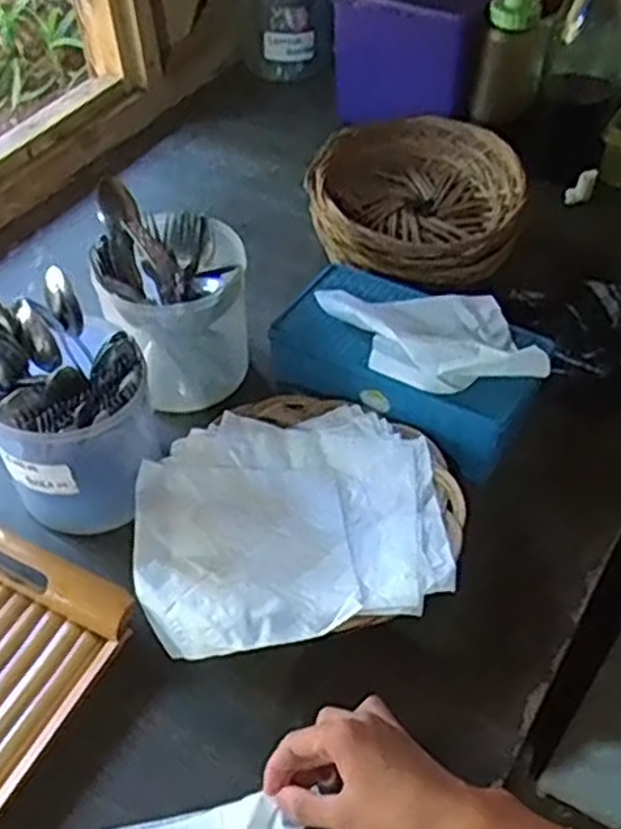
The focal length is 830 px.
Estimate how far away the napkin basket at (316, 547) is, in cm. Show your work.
Edge pixels: (134, 532), (460, 532)
True size ≈ 28.0 cm
Apparent size = 460 - 134 = 326 px
Distance from the camera = focal length × true size / apparent size = 830 × 28.0 / 326 = 71.3 cm
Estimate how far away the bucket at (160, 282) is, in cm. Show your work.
Edge pixels: (102, 180), (220, 404)
True size ≈ 24.9 cm
Apparent size = √((220 - 102)² + (404 - 180)²) = 253 px
Distance from the camera = focal length × true size / apparent size = 830 × 24.9 / 253 = 81.7 cm
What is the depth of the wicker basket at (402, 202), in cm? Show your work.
Edge pixels: (307, 202), (526, 202)
True size ≈ 23.5 cm
Apparent size = 526 - 307 = 219 px
Distance from the camera = focal length × true size / apparent size = 830 × 23.5 / 219 = 89.1 cm
